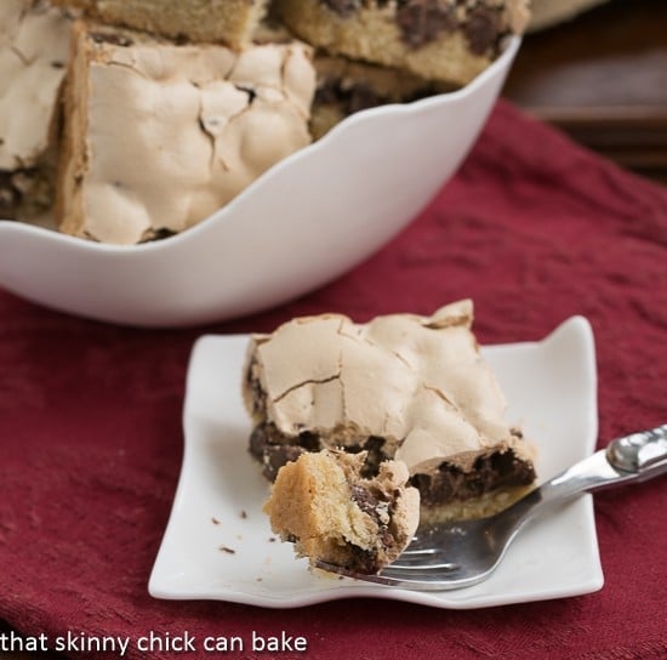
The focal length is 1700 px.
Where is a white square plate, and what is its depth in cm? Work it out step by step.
Location: (273, 572)
Endpoints: (171, 517), (593, 448)
Apparent span = √((593 − 171)² + (517 − 448)²) = 428 px
True span ≈ 13.8 cm
Depth = focal length × true span / apparent span = 1700 × 13.8 / 428 = 54.8 cm
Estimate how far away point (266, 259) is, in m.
0.61
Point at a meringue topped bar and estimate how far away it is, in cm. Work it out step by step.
Location: (389, 404)
Endpoints: (246, 358), (530, 453)
Apparent span = √((530 − 246)² + (453 − 358)²) = 299 px
True span ≈ 9.6 cm
Depth = focal length × true span / apparent span = 1700 × 9.6 / 299 = 54.6 cm
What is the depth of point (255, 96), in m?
0.60
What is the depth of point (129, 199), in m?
0.58
